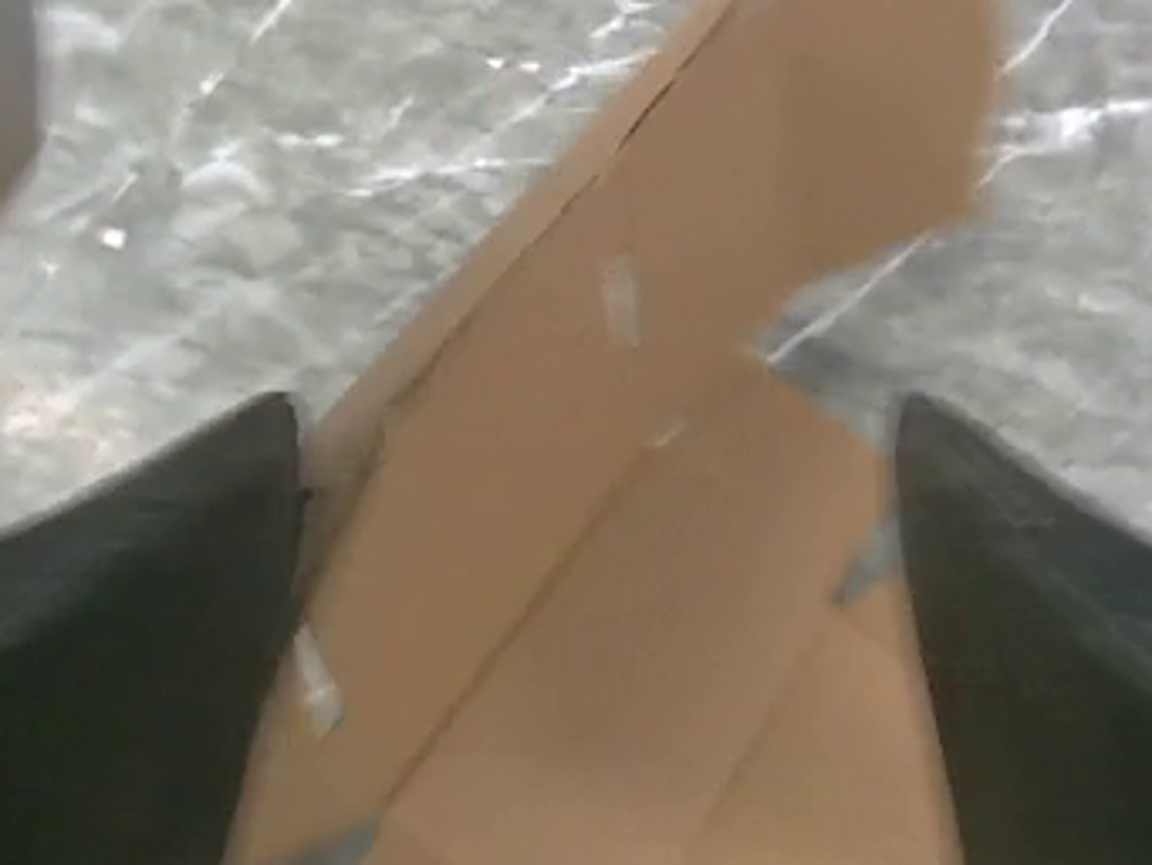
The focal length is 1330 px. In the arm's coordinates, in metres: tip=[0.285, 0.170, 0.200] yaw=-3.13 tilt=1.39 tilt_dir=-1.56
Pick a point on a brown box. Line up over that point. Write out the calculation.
Brown box: pixel (640, 768)
Spot straight below the gripper: (601, 733)
Offset right in the image ≈ 0.009 m
Offset up in the image ≈ -0.007 m
Image right, in the arm's axes = (cos(yaw), sin(yaw)) = (cos(-3.13), sin(-3.13)) = (-1.000, -0.012)
Image up, in the arm's axes = (-sin(yaw), cos(yaw)) = (0.012, -1.000)
Move = offset right * image right + offset up * image up = 0.009 * (-1.000, -0.012) + (-0.007) * (0.012, -1.000) = (-0.009, 0.007) m
Goal = tip + move = (0.285, 0.170) + (-0.009, 0.007) = (0.276, 0.177) m
Distance to move = sqrt((-0.009)^2 + 0.007^2) = 0.011 m
Already lined up (within 0.02 m)? 0.011 < 0.02, so yes
